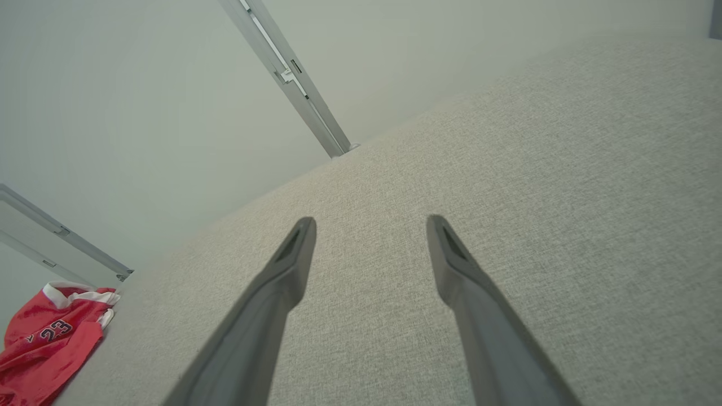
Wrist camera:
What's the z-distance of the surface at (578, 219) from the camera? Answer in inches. 7.3 in.
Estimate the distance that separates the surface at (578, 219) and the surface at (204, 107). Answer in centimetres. ~81.9 cm
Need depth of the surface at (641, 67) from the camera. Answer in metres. The camera is 0.264 m from the surface at (641, 67).
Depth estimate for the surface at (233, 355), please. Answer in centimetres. Maybe 5.9 cm.
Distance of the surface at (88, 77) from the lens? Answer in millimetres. Around 666 mm.
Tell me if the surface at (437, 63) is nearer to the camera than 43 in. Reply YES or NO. YES
